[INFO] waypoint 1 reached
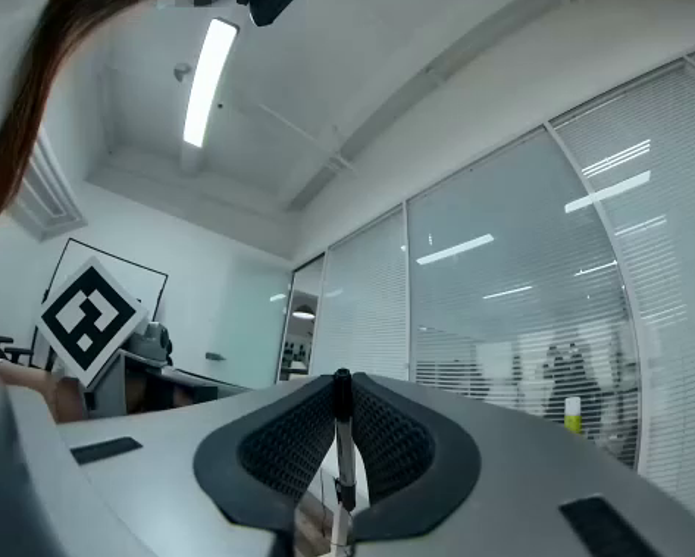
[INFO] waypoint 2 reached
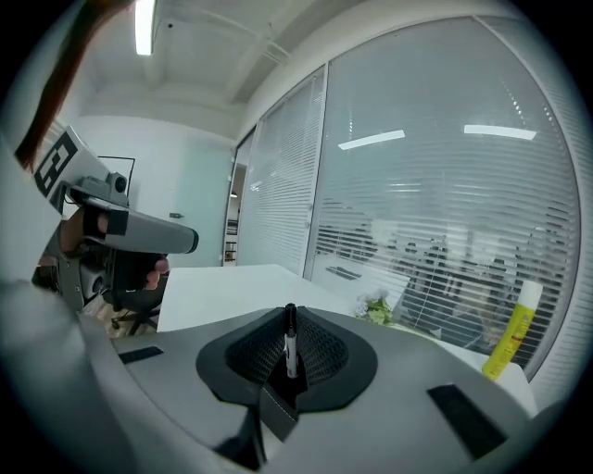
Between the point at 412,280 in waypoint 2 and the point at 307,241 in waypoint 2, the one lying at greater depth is the point at 307,241 in waypoint 2.
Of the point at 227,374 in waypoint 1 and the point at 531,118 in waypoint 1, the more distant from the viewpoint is the point at 227,374 in waypoint 1.
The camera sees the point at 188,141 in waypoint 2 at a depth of five feet.
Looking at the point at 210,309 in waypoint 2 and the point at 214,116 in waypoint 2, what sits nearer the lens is the point at 210,309 in waypoint 2.
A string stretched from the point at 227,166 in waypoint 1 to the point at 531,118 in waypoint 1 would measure eleven feet.
